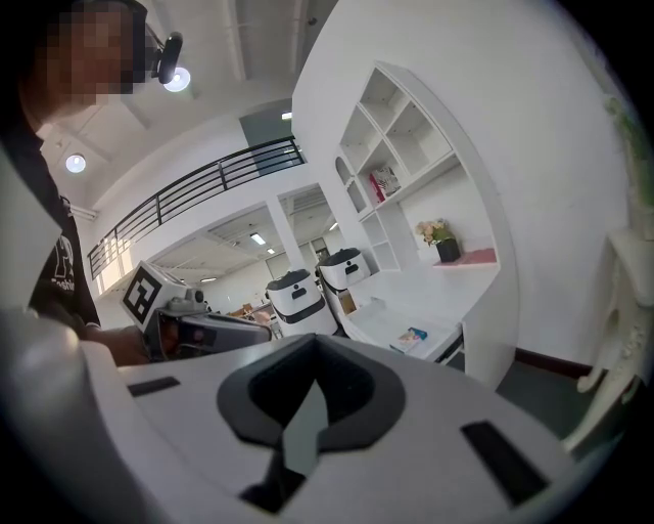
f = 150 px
Q: What's the depth to pixel (403, 182)?
A: I'd estimate 101cm.
Q: Tell me if pixel (245, 198) is beyond 180cm from the camera. (yes/no)
A: Yes.
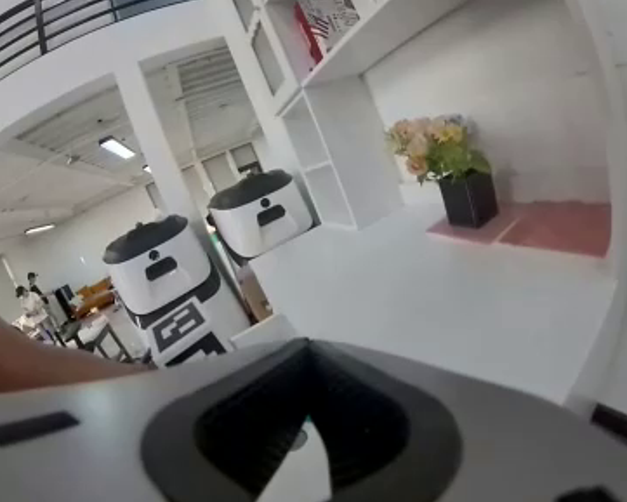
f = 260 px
Q: What's the depth to pixel (461, 337)?
A: I'd estimate 33cm.
Q: Tell me if pixel (369, 122) is beyond 170cm from the camera. (yes/no)
A: No.
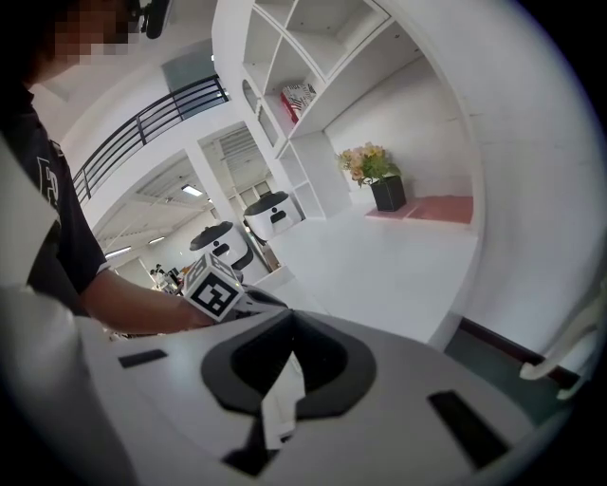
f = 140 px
Q: What's the depth to pixel (395, 267)?
A: I'd estimate 29cm.
Q: Tell me if pixel (180, 251) is beyond 200cm from the camera. (yes/no)
A: Yes.
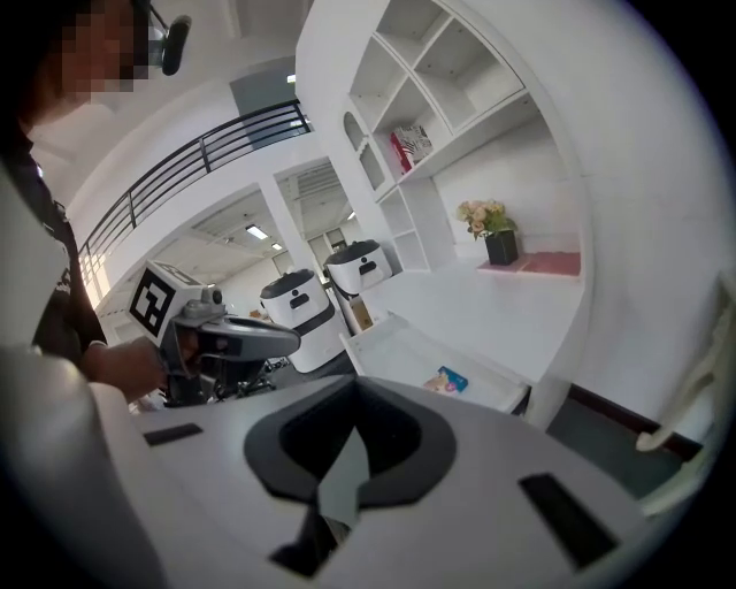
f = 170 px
Q: What's the depth to pixel (442, 148)?
A: I'd estimate 49cm.
Q: Tell me if pixel (293, 157) is beyond 370cm from the camera. (yes/no)
A: No.
